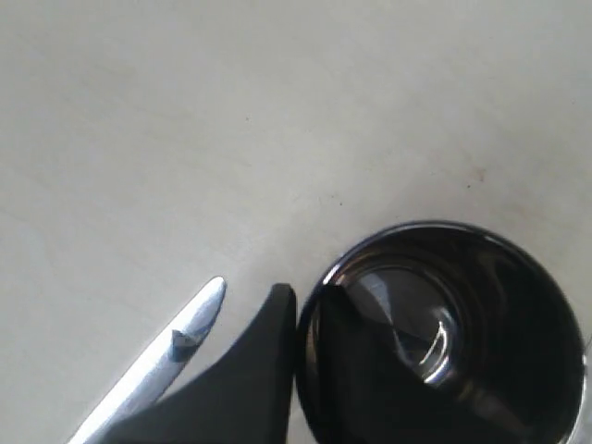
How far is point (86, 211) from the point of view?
19.4cm

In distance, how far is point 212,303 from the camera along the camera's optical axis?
18.7cm

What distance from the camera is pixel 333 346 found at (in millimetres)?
85

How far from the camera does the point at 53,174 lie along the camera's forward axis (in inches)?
7.76

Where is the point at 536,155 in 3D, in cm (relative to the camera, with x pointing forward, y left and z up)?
(19.5, -10.2, 2.0)

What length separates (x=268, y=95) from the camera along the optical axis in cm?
20.2

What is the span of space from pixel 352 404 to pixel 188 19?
19.0 cm

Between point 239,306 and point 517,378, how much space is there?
103 mm

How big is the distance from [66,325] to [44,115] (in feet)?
0.298

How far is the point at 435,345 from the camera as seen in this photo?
0.528 feet

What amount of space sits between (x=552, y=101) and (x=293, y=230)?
125 millimetres

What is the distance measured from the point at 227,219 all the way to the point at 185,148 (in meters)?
0.036

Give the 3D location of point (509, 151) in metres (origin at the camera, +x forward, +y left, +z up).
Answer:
(0.196, -0.091, 0.022)

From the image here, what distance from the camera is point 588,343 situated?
18.3 centimetres

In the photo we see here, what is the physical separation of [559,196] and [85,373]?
8.14 inches

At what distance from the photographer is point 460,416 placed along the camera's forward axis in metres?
0.062

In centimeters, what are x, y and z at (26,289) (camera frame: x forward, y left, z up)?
(19.0, 11.1, -3.6)

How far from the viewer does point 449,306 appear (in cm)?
16.1
